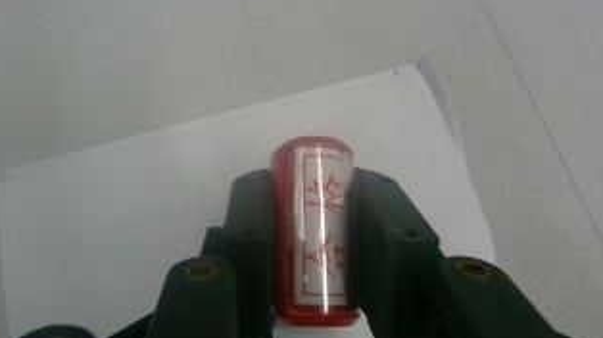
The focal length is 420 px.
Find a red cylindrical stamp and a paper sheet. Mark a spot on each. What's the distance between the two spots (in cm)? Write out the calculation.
Red cylindrical stamp: at (312, 168), depth ≈ 9.3 cm
Paper sheet: at (108, 208), depth ≈ 13.5 cm
Offset in the image plane ≈ 6.3 cm
Depth offset = 13.5 − 9.3 = 4.2 cm
Distance = √(offset in the image plane² + depth offset²) = √(6.3² + 4.2²) = 7.6 cm
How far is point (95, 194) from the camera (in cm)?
13.6
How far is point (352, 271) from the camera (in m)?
0.087
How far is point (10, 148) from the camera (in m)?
0.141
